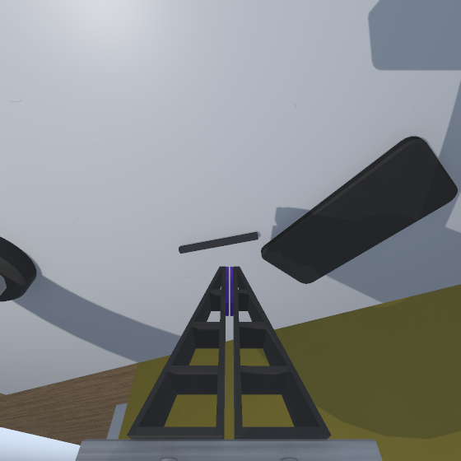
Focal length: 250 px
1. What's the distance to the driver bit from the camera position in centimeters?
22.7 centimeters.
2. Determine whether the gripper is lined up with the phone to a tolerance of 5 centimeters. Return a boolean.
False
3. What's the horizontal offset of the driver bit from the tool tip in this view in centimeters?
Left by 1.0 centimeters.
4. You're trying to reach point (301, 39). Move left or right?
Right.
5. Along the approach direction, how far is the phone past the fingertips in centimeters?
7.3 centimeters.
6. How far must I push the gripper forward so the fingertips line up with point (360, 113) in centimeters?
8.2 centimeters.
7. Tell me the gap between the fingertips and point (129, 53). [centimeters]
13.3 centimeters.
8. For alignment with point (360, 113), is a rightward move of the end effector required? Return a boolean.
True
